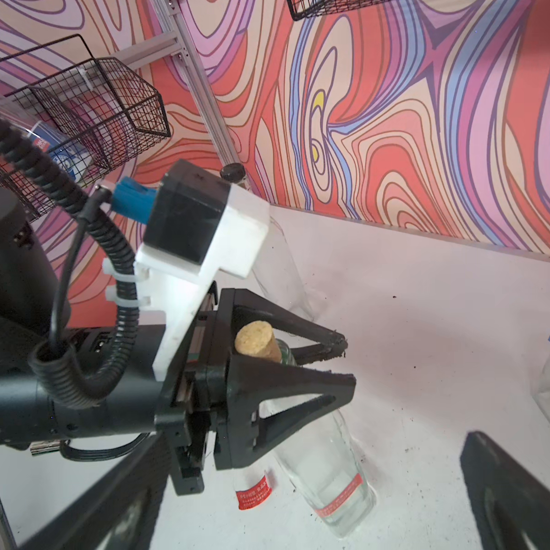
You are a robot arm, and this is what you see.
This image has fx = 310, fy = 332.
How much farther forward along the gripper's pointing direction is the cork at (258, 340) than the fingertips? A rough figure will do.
0.08m ahead.

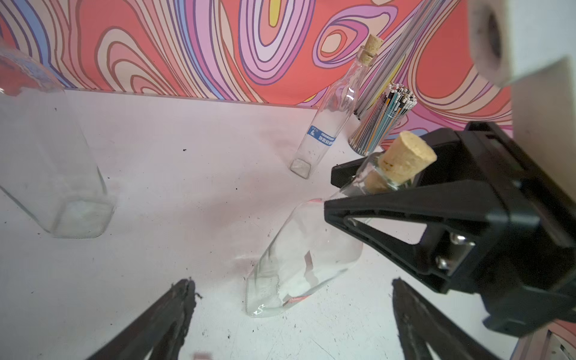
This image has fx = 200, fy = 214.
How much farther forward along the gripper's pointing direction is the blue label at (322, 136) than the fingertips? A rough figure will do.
0.31m ahead.

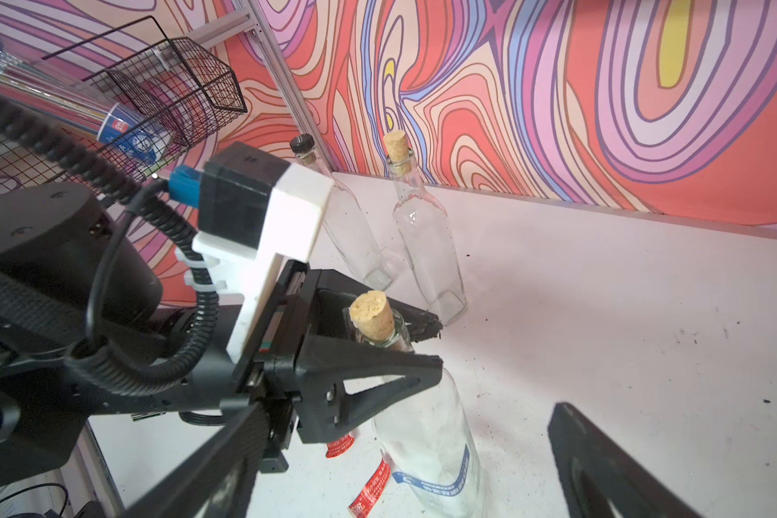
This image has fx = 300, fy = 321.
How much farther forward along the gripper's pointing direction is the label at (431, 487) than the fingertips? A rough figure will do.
0.07m ahead.

